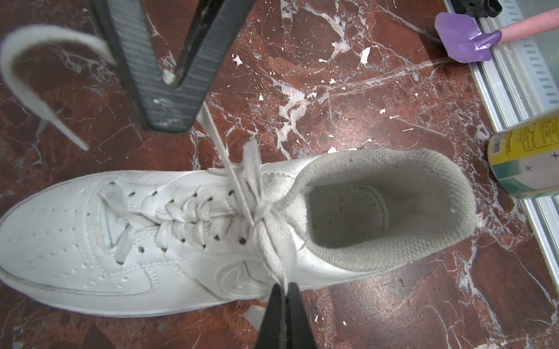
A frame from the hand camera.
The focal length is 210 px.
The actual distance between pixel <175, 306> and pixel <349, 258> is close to 0.12 m.
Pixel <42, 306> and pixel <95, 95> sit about 0.17 m from each other.
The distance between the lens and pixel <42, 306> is 0.17 m.
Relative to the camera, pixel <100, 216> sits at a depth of 0.12 m.
